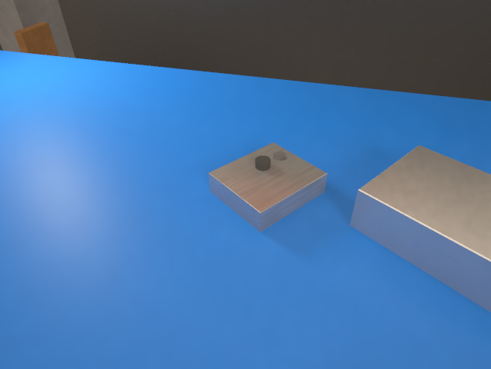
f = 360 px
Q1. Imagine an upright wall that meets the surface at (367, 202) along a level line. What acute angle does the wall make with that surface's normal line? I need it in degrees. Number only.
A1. 90

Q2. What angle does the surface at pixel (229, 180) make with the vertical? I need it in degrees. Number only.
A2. 90

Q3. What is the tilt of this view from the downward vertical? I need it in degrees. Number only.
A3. 52

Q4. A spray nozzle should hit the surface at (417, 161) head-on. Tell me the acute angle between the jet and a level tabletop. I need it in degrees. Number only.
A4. 90

